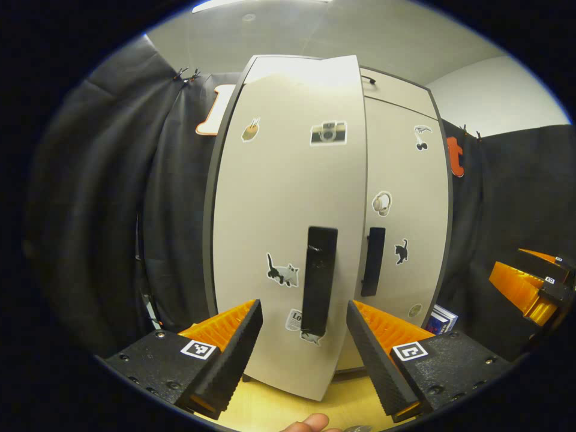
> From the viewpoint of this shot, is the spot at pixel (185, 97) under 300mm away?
Nope
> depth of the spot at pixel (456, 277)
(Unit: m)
Around 0.51m
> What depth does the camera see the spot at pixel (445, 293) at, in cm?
Around 50cm
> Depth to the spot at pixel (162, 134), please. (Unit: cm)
Around 59cm
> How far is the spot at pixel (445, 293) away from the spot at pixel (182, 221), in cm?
Around 105cm
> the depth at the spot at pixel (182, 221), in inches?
Around 25in
